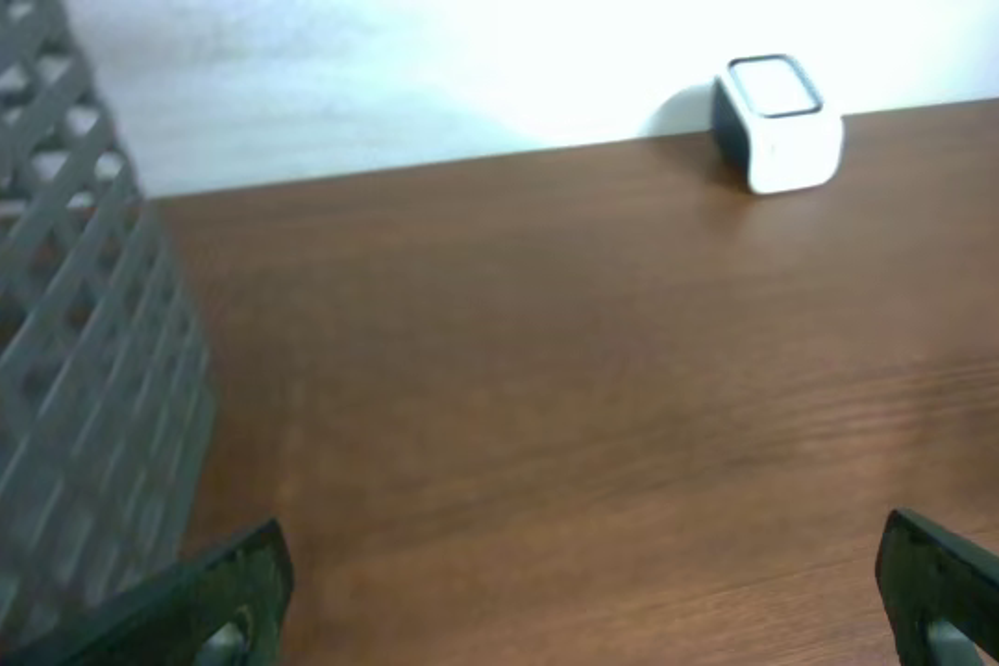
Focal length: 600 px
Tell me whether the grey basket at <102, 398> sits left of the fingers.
yes
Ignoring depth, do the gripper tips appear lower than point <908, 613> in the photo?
no
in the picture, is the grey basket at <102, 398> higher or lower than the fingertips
higher
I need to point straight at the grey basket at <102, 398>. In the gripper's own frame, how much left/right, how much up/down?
left 0.189 meters; down 0.053 meters
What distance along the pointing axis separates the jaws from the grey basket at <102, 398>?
0.126 meters
